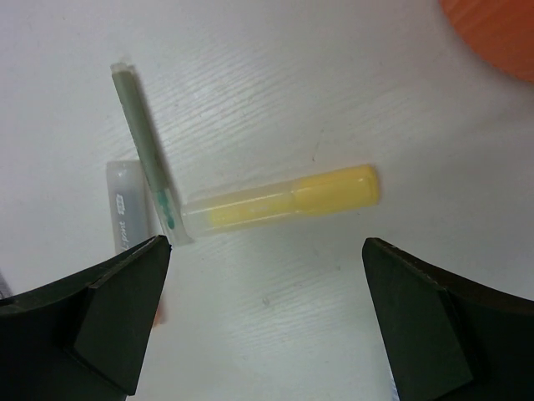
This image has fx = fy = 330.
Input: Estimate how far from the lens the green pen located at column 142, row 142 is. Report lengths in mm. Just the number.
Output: 205
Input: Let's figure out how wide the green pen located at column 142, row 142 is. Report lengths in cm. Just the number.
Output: 1.5
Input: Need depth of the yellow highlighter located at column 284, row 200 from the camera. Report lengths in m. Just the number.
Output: 0.194
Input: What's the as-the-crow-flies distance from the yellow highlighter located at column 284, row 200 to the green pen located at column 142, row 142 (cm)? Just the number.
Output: 9.6
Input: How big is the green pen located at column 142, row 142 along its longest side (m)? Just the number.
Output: 0.120
